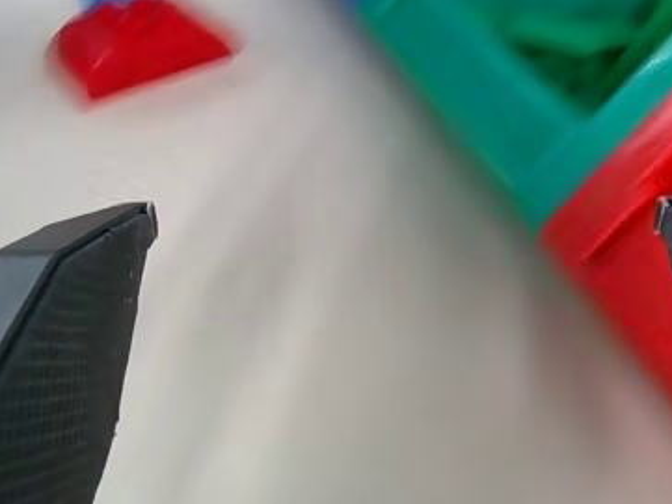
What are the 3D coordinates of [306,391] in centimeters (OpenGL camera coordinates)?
(-0.7, -3.4, -18.9)

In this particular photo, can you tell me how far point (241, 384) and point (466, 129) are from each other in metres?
0.102

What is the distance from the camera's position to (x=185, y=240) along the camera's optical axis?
22.6 cm

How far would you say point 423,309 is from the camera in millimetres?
207

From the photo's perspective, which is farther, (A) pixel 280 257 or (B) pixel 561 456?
(A) pixel 280 257

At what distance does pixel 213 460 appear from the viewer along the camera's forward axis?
176mm

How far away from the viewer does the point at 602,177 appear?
179 millimetres

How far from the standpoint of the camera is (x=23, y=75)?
28.8cm

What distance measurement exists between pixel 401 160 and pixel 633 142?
0.094 metres

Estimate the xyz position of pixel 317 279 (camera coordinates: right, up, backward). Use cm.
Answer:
(-0.5, -0.8, -21.5)

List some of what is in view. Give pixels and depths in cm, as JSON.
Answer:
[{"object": "red brick", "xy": [138, 41], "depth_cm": 26.3}]

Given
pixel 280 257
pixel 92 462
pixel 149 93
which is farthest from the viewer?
pixel 149 93

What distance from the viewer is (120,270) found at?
0.091 metres

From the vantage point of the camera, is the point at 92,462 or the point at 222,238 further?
the point at 222,238

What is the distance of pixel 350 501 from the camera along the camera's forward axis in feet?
0.556

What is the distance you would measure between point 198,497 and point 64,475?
0.331 feet

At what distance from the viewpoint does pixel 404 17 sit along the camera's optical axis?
0.250 meters

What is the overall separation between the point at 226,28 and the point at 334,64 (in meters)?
0.054
